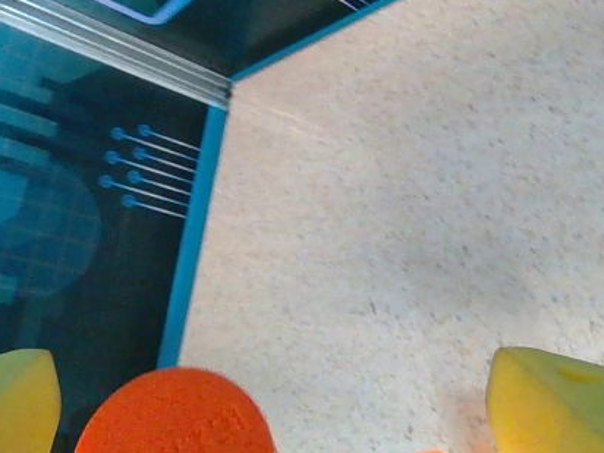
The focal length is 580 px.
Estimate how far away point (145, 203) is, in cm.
85.1
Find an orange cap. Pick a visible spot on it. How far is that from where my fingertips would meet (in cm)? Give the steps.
Where the fingertips would meet: at (271, 378), depth ≈ 9.3 cm
Orange cap: at (181, 439), depth ≈ 14.1 cm
Forward = object depth − fingertip depth = 14.1 − 9.3 = 4.8 cm
Right of the fingertips ≈ -2.2 cm
Down from the fingertips ≈ 3.3 cm
Distance = √(forward² + right² + down²) = √(4.8² + (-2.2)² + 3.3²) = 6.2 cm
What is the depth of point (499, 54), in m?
0.468
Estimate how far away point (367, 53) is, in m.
0.616
